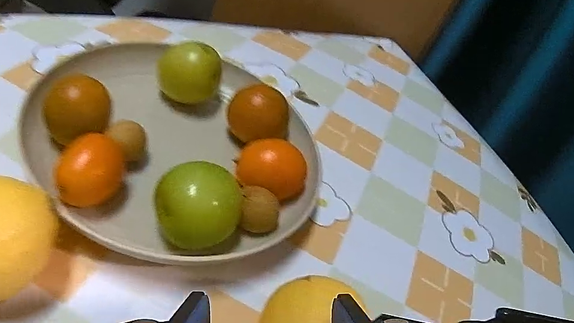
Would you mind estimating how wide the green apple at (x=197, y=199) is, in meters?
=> 0.045m
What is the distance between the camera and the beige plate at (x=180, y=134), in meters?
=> 0.300m
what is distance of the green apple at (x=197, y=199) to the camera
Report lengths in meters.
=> 0.221m
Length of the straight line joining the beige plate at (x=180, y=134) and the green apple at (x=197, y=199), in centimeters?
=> 9.4cm
